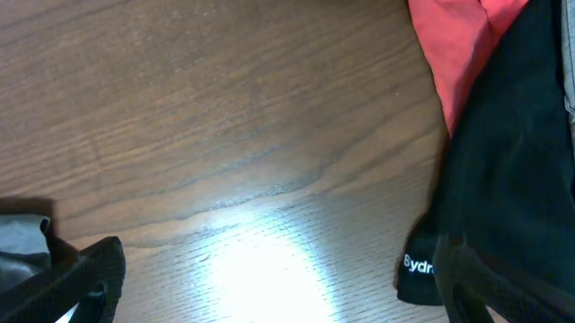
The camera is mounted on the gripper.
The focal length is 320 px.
Prompt: am i left of the black garment at (503, 206)
Yes or no?
Response: yes

Prompt: Sideways and up-down adjustment to point the claw at the red-orange cloth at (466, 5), in inches? Leave out the unit. Positive means right and down.
Response: [5.3, -2.8]

Prompt: How far forward of the tool tip is the red-orange cloth, along the tool axis, in inches? Leave out the unit.
Response: 6.8

Prompt: Where along the depth axis is the white logo, counting from the camera, in inches? Leave out the unit.
Response: 9.9

Prompt: sideways move needed to align with the white logo, in inches? Leave out the unit. Use signs: + is right.
Response: 4.6

Prompt: Would the black garment at (503, 206) remain out ahead of the end effector after it moves 10 inches forward? Yes or no?
Response: no

